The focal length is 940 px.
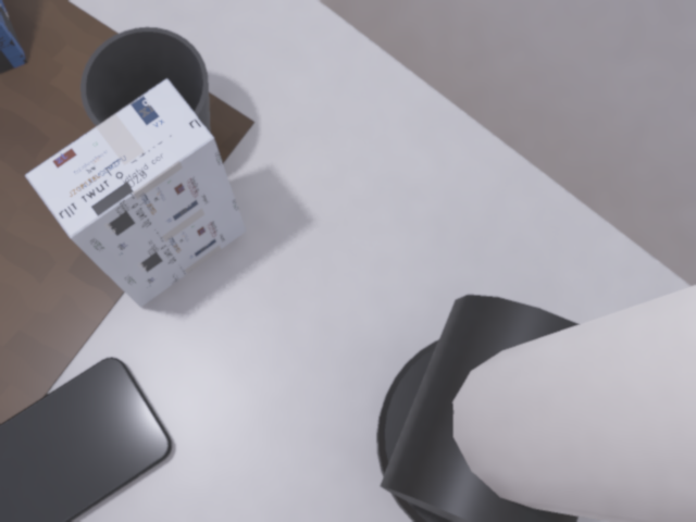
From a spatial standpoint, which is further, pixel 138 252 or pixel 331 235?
pixel 331 235

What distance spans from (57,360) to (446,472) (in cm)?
27.7

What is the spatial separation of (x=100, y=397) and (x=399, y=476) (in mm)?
215

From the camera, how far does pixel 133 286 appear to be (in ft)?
1.83

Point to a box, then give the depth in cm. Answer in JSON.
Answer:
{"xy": [144, 194], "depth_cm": 45.9}

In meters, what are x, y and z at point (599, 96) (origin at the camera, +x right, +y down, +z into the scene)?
(0.232, -0.152, 0.862)

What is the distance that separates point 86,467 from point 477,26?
0.57m

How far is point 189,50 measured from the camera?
1.802 ft

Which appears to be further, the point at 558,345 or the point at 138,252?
the point at 138,252

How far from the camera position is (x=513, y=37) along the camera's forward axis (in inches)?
34.87

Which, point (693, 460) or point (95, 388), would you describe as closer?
point (693, 460)

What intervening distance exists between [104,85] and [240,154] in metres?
0.10

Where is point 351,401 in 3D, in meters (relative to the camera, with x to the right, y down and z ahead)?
(0.002, 0.088, 0.587)

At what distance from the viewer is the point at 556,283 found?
1.992 ft

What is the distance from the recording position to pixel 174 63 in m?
0.58

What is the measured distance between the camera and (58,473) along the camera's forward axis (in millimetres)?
564

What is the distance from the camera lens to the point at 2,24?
1.970 feet

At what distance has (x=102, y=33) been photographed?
2.128ft
